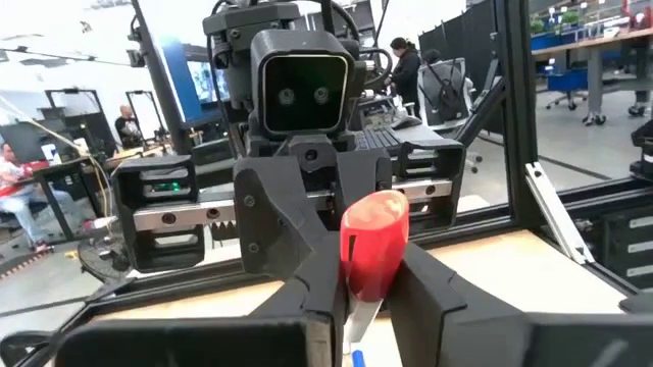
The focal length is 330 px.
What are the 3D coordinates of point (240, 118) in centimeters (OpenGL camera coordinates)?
(-7.2, 5.5, -26.6)

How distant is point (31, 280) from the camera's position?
312.1 centimetres

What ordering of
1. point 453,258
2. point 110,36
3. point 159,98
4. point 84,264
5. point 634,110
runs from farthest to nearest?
point 110,36
point 634,110
point 84,264
point 159,98
point 453,258

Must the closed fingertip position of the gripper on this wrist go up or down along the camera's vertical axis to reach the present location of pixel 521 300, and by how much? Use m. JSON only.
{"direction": "down", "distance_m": 0.111}

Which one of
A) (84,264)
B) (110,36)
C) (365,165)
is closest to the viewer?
(365,165)

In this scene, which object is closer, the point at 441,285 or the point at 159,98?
the point at 441,285

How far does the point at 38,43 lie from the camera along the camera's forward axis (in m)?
4.22

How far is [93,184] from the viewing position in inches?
158.06

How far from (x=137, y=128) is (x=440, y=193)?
529.2cm

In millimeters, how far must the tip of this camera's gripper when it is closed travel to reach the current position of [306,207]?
39

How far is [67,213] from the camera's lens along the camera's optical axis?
3.86 meters

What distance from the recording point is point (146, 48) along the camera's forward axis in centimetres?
80.8

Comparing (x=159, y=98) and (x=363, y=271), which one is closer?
(x=363, y=271)

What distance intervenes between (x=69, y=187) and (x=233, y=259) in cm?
437.9

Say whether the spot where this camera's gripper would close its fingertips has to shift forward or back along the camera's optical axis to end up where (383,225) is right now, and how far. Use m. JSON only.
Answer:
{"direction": "back", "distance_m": 0.033}

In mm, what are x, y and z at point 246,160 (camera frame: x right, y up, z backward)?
(-37, 12, -149)

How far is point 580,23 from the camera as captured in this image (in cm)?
349.3

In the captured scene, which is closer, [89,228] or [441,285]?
[441,285]

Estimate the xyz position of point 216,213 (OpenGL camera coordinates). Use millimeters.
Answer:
(-56, -13, -165)

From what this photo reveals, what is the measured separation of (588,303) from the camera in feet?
1.14

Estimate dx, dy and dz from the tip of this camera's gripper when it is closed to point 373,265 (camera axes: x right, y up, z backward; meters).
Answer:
(0.001, 0.000, 0.029)

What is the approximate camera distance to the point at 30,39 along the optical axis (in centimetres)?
418.1

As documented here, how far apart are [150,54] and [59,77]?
4.82 metres

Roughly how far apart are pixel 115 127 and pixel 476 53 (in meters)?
4.67

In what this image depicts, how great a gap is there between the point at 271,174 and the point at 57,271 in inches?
162.49

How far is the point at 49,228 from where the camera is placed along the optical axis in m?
3.88
